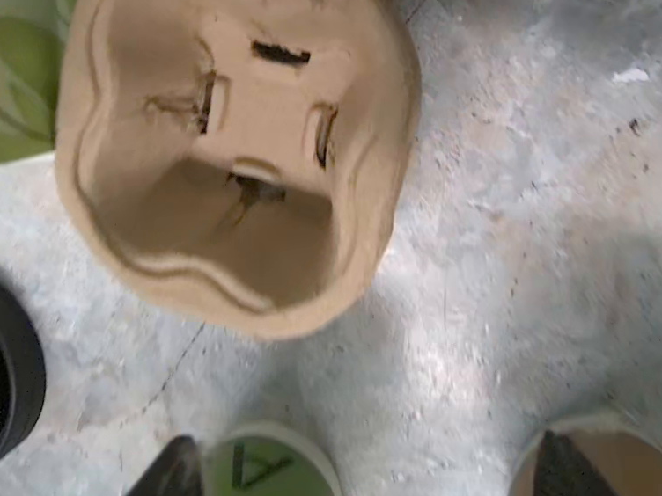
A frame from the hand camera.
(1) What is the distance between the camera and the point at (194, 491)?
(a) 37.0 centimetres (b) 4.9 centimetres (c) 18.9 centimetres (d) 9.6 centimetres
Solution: d
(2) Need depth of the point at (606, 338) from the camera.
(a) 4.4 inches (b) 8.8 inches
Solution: b
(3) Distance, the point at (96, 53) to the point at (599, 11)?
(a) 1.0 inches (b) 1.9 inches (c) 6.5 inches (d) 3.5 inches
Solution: c
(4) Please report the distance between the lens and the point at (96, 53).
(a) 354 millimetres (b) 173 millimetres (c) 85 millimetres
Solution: b
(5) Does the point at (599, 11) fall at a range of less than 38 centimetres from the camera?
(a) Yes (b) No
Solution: a
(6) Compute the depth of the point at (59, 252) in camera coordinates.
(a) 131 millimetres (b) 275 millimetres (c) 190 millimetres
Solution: b
